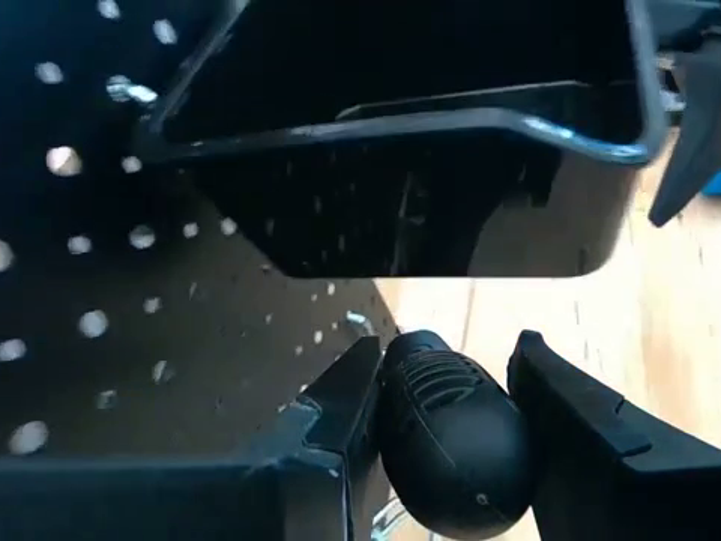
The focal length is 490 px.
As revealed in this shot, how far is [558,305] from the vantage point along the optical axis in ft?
1.20

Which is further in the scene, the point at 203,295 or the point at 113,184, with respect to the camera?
the point at 203,295

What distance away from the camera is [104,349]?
0.13 meters

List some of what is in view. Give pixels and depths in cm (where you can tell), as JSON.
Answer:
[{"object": "black-handled screwdriver", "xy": [443, 429], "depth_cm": 7.9}, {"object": "black bin", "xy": [422, 196]}]

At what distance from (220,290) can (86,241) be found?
1.95 inches

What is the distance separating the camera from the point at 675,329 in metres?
0.33

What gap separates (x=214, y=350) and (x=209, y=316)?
0.039 feet

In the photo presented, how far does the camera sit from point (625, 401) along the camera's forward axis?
0.07 meters

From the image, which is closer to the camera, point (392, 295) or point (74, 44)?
point (74, 44)

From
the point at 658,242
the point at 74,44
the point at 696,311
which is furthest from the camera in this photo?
the point at 658,242

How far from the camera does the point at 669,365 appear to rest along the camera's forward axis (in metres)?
0.32

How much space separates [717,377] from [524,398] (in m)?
0.30

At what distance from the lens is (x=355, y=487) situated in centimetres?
6.0

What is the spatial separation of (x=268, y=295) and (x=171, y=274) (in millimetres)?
49

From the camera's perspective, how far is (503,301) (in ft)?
1.26

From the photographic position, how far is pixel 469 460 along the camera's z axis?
0.246 feet

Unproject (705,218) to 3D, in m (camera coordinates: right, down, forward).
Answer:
(0.284, -0.043, 0.372)

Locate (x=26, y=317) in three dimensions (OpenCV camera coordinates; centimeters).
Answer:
(-6.9, 1.0, 10.8)
